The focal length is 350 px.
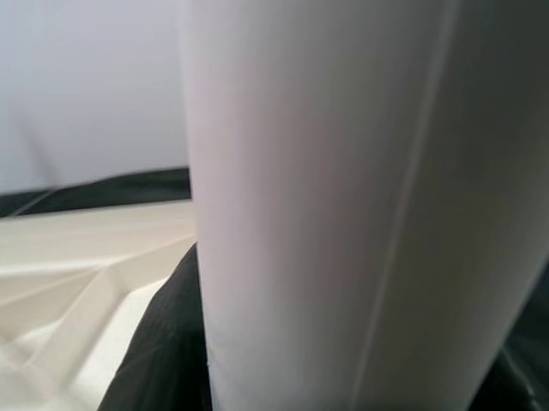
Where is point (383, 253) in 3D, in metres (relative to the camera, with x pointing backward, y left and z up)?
(-0.046, -0.014, -0.007)

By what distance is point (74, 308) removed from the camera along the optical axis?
296mm

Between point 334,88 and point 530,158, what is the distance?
0.03 metres

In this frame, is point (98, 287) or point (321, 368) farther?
point (98, 287)

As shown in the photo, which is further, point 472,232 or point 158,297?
point 158,297

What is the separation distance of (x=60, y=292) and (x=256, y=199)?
0.36 metres

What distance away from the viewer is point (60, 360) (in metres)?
0.26

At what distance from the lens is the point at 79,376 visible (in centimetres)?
24.4

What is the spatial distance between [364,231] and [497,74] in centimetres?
2.3

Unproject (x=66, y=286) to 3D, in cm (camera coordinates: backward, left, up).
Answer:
(-33.7, 20.7, -8.4)

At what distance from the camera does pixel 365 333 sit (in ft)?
0.17

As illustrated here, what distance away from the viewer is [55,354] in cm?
25.7

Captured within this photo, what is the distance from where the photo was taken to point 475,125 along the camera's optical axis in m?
0.04

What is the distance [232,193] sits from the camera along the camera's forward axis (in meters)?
0.05

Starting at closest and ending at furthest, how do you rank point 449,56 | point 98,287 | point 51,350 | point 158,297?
point 449,56 < point 158,297 < point 51,350 < point 98,287

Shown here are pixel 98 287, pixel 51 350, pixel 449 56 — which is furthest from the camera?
pixel 98 287

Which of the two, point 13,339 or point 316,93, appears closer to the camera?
point 316,93

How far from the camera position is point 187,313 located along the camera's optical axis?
6.3 cm

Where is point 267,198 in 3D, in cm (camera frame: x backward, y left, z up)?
(-4.7, 0.1, 0.0)

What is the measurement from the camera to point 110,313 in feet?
0.99

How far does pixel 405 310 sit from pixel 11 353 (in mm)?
324

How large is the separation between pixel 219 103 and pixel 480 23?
0.03m
